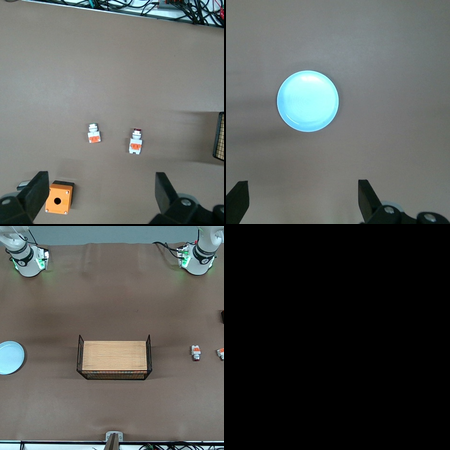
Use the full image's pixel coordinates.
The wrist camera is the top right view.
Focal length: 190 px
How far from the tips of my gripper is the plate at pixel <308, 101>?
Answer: Approx. 0.419 meters
